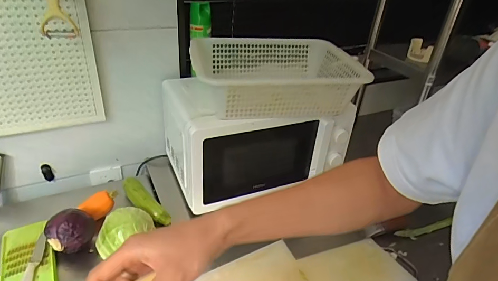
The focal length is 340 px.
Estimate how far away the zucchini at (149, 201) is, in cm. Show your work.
Edge pixels: (124, 179), (166, 226)
Real size ≈ 15.6 cm
Apparent size = √((166 - 124)² + (226 - 179)²) = 63 px
Depth = focal length × real size / apparent size = 340 × 15.6 / 63 = 84.2 cm
